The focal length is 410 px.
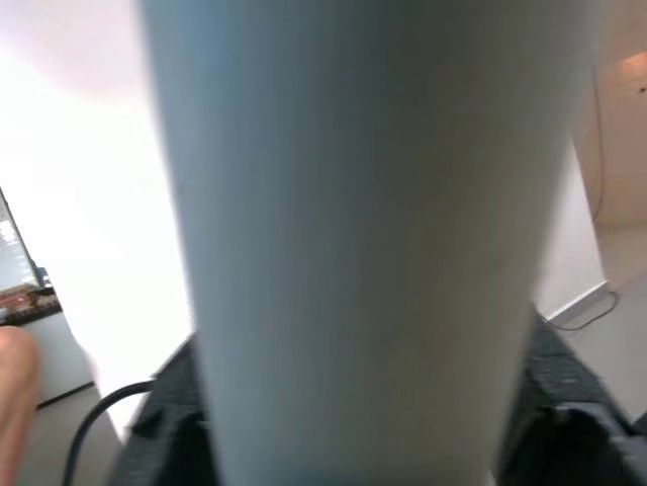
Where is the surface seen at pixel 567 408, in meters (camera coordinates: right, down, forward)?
(0.037, 0.025, 0.062)

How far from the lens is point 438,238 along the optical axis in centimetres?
4.8

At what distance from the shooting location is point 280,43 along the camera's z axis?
0.043m

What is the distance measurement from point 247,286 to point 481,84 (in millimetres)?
36

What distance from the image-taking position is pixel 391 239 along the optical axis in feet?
0.156

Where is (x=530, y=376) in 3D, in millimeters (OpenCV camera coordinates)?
(33, 22, 66)

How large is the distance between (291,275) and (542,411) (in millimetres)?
46

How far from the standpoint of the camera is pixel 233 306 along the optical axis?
55 millimetres

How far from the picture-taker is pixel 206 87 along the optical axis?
0.153ft

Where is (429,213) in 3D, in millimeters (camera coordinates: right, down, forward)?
(12, -3, 47)

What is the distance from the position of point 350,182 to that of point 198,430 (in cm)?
4.6

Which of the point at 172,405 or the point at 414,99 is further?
the point at 172,405

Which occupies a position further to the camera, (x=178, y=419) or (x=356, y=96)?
(x=178, y=419)

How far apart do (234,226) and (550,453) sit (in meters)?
0.060

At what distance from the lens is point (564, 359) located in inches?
2.67

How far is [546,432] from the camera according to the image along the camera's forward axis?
6.4 centimetres

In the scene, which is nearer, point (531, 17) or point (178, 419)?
point (531, 17)

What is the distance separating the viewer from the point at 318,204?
4.6 centimetres

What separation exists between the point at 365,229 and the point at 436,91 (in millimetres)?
17

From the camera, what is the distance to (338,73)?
0.042 meters
